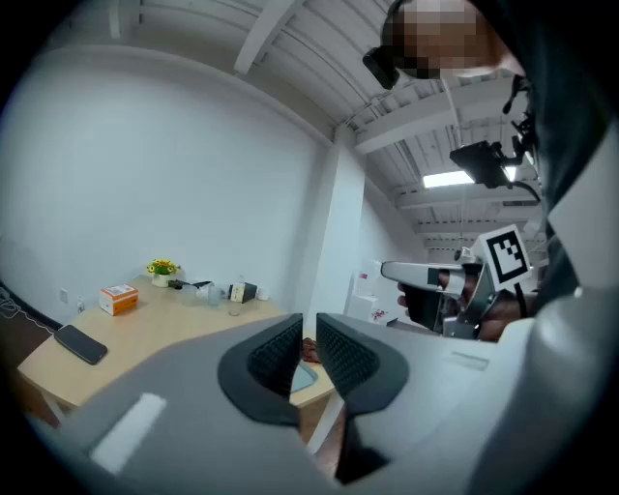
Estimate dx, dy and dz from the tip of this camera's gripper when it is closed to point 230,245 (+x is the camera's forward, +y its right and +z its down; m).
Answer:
(0.978, -0.633, -0.046)

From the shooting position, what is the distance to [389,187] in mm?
2498

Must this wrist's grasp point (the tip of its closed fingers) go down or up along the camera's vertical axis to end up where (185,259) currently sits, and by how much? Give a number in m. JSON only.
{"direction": "down", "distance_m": 0.060}

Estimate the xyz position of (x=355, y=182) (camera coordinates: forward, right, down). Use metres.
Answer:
(1.647, 0.566, -0.752)

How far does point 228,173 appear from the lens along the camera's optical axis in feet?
3.44

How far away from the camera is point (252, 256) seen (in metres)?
1.20

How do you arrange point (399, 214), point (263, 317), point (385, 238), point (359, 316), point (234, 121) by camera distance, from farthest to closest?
1. point (399, 214)
2. point (385, 238)
3. point (359, 316)
4. point (234, 121)
5. point (263, 317)

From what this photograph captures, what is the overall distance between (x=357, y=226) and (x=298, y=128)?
134.9cm

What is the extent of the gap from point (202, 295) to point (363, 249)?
2.01m

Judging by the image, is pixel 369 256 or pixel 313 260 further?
pixel 369 256

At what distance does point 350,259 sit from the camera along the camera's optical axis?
156.9cm

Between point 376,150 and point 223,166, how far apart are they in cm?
213.5

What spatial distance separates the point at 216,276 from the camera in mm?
1013

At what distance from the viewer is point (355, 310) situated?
5.189 feet

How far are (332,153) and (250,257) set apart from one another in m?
1.52

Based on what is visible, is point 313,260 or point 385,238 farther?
point 385,238

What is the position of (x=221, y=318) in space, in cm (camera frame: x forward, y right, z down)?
(60.8, -43.0, 36.7)

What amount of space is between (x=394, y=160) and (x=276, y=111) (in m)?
1.92

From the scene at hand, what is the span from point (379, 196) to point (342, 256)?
1650 millimetres

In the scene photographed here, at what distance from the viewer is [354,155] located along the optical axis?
1.67 meters

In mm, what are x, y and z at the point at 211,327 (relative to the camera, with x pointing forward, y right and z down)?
(506, -416, 356)

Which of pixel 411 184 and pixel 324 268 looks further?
pixel 411 184

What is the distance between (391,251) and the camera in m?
2.73

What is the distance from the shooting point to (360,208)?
66.67 inches

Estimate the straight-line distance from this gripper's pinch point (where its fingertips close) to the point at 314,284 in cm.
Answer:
120.8

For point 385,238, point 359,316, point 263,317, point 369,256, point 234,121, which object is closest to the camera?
point 263,317

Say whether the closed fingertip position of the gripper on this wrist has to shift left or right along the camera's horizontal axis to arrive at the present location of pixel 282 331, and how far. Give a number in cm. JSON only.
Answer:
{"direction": "left", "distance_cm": 2.4}
